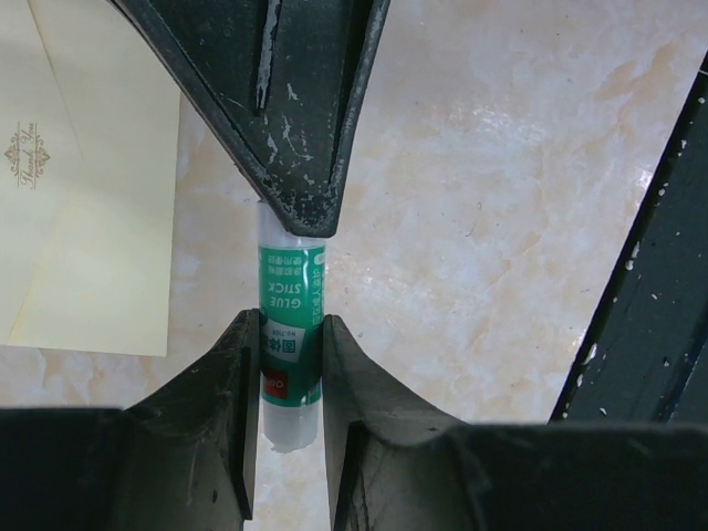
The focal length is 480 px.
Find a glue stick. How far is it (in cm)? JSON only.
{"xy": [290, 253], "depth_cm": 12.7}
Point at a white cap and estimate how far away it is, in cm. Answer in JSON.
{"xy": [290, 423], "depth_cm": 14.5}
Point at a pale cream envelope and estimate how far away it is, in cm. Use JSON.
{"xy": [77, 91], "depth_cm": 26.1}
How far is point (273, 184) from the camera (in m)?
0.113
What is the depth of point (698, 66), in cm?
27.2
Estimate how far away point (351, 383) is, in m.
0.090
